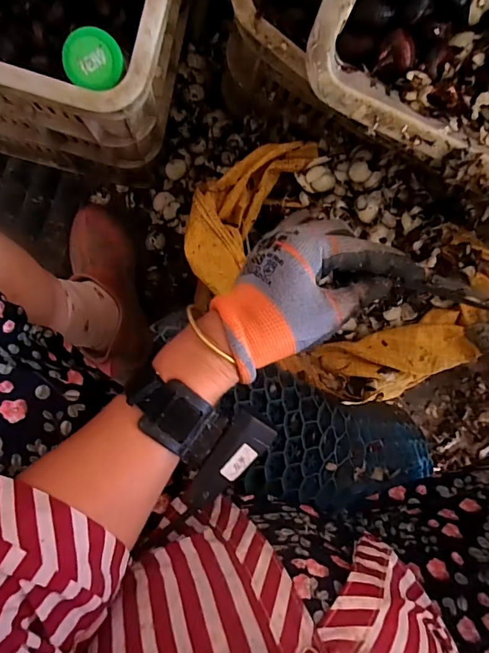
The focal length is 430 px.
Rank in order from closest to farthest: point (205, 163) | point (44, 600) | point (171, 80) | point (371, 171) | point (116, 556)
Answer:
point (44, 600), point (116, 556), point (371, 171), point (171, 80), point (205, 163)

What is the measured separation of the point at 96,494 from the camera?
231 mm

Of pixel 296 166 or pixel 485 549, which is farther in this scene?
pixel 296 166

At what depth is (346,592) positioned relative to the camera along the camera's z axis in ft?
0.81

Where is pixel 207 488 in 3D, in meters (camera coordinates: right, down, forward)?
(-0.023, 0.101, 0.270)

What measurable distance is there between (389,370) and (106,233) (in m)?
0.41

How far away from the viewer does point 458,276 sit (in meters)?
0.49

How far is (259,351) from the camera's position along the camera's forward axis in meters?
0.26

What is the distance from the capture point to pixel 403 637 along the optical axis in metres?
0.24

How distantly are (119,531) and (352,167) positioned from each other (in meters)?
0.41

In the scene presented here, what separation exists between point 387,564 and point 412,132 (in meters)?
0.32

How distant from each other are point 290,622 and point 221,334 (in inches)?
6.23

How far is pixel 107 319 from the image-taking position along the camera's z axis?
50.5 cm

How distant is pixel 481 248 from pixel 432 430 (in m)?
0.34

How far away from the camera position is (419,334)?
1.607ft

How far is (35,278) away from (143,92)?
0.18 m

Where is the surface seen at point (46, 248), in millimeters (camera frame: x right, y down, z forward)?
(-288, -114, 631)

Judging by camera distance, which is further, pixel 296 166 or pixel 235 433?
pixel 296 166

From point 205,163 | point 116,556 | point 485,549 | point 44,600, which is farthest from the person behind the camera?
point 205,163

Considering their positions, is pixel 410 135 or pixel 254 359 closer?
pixel 254 359

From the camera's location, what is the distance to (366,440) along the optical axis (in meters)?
0.41

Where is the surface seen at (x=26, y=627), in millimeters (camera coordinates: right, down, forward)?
(-107, 149, 214)

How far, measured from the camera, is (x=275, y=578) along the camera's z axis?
0.24 meters
